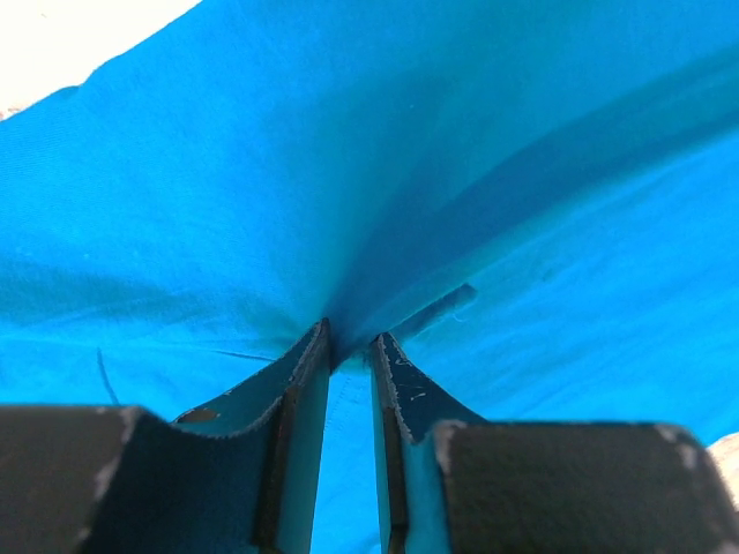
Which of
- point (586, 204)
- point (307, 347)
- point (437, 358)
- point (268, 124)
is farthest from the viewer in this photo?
point (437, 358)

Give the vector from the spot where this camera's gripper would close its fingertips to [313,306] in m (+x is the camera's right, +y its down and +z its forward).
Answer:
(-0.015, -0.008, 0.022)

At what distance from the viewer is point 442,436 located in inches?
1.29

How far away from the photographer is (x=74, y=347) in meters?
0.175

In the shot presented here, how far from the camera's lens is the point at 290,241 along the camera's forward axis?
0.524 feet

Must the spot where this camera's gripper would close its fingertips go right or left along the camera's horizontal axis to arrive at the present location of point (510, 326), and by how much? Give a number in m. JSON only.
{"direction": "right", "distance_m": 0.067}

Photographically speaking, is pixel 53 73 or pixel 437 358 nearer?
pixel 53 73

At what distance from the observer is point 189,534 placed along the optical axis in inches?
1.66

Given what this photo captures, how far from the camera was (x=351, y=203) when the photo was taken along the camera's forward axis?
0.156 metres

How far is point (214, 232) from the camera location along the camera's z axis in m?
0.156

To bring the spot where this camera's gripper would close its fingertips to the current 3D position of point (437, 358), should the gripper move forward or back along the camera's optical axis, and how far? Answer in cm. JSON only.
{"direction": "forward", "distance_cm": 4.8}

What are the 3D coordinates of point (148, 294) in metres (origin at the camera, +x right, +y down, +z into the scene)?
(-0.079, 0.005, 0.163)

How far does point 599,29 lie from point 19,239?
0.653 feet

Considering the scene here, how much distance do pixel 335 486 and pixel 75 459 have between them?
22.8 centimetres

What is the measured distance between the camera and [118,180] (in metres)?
0.146

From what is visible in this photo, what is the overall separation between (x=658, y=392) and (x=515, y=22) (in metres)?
0.197

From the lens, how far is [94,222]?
151mm

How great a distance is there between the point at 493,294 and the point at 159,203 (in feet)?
0.421

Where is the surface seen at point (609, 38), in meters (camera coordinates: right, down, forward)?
(0.074, -0.074, 0.137)

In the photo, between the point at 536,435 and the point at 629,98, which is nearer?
the point at 536,435

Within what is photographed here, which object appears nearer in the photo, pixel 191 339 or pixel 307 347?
pixel 307 347

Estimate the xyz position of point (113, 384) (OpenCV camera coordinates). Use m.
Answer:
(-0.107, 0.044, 0.188)

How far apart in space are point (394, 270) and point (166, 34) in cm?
10.1

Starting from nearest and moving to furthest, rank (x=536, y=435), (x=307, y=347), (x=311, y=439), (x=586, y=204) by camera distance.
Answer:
(x=536, y=435) → (x=311, y=439) → (x=307, y=347) → (x=586, y=204)

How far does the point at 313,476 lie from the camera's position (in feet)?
0.344

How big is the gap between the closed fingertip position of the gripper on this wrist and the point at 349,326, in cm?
1.9

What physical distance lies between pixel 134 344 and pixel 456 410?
144mm
